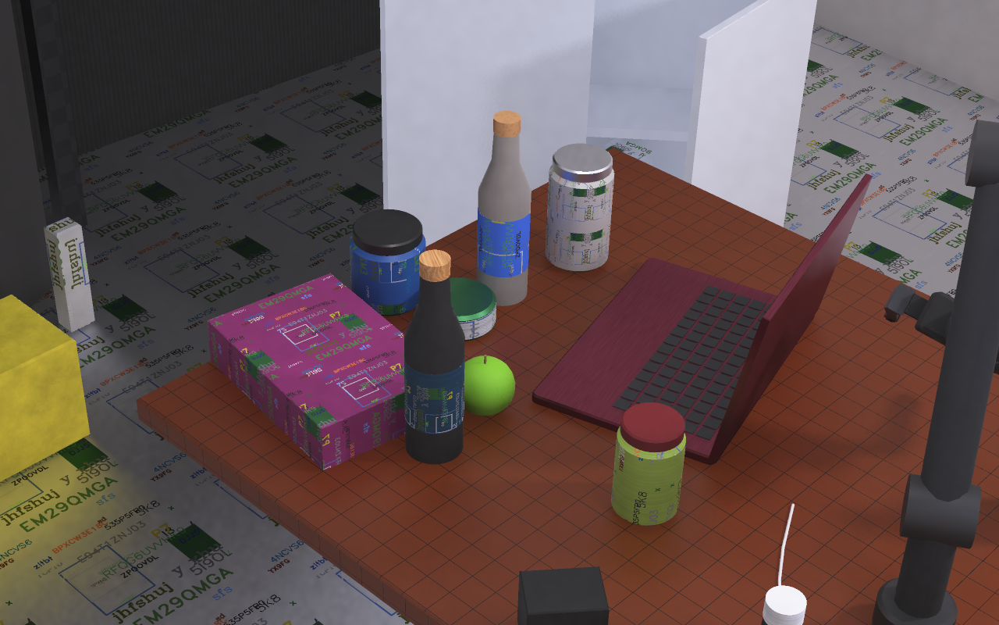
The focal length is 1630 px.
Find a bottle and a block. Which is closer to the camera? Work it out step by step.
Bottle: at (434, 368), depth ≈ 158.8 cm
Block: at (562, 597), depth ≈ 142.2 cm
Comparison: 142.2 < 158.8
Answer: block
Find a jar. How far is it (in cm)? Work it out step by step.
Pixel: (579, 208)
Edge pixels: (576, 272), (583, 144)
Size in pixels = √((583 − 576)² + (272 − 144)²) = 128 px
Real size ≈ 15.2 cm
Distance from the camera = focal length × real size ÷ size in pixels = 1630 × 15.2 ÷ 128 = 193.6 cm
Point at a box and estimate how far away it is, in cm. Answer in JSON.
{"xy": [317, 367], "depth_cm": 169.4}
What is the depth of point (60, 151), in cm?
336.7
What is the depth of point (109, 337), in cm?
317.9
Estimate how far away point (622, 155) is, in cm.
218.8
